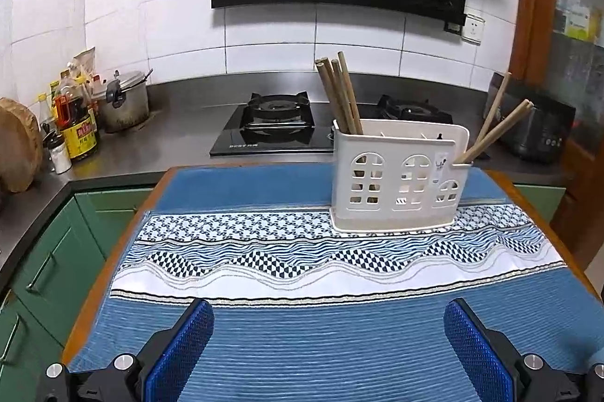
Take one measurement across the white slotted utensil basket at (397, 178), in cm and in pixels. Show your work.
True size ≈ 15.3 cm
Edges: (398, 230), (403, 121)
Size in the image = sqrt((403 - 398)^2 + (230 - 121)^2) = 109 px
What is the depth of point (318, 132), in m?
0.751
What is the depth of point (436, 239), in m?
0.389
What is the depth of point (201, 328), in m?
0.098
